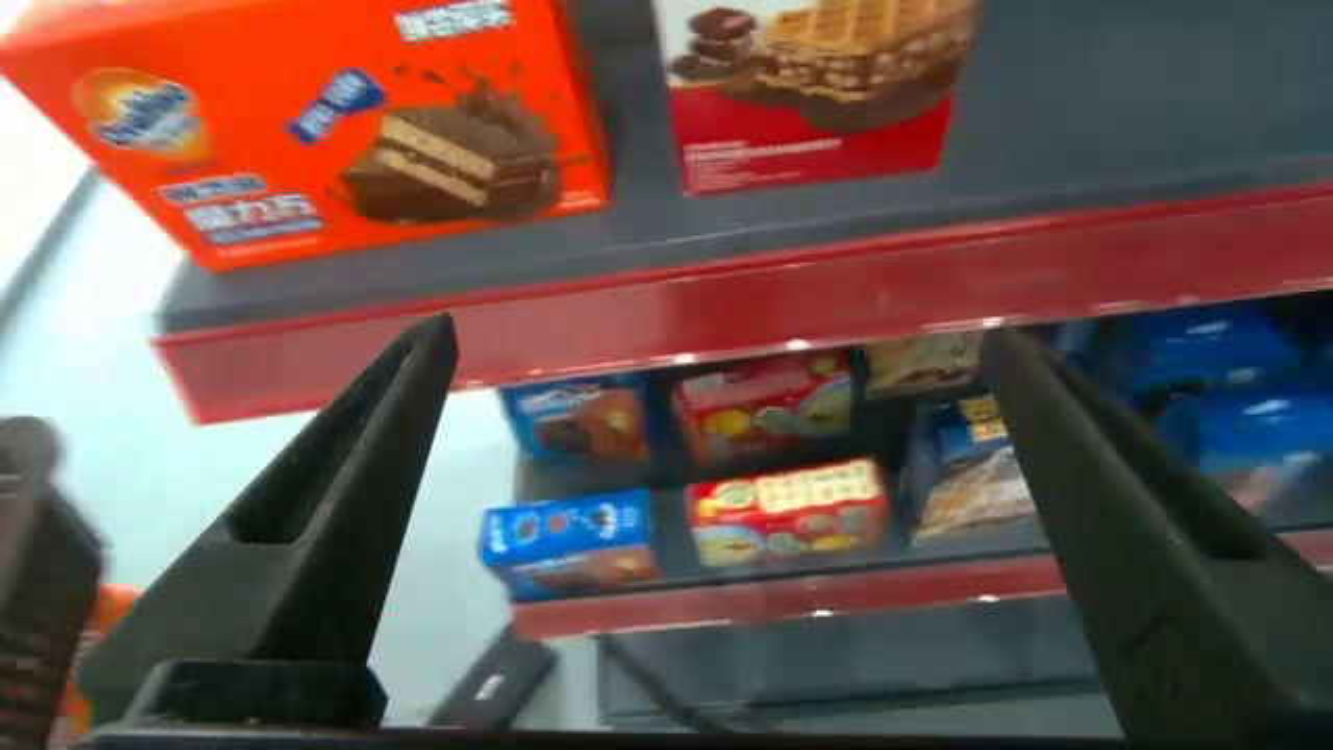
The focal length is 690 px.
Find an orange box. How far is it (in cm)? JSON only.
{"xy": [357, 126], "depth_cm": 22.1}
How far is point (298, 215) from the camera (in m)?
0.250
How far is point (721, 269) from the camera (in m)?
0.240
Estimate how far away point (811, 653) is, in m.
0.909
